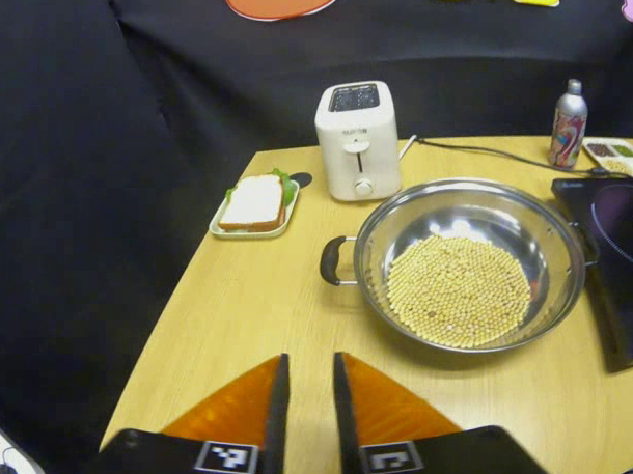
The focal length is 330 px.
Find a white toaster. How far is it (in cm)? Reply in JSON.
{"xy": [356, 110], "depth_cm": 50.2}
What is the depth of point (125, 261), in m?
0.686
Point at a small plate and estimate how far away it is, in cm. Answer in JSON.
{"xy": [218, 231], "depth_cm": 53.8}
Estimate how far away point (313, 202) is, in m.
0.579
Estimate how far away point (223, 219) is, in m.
0.532
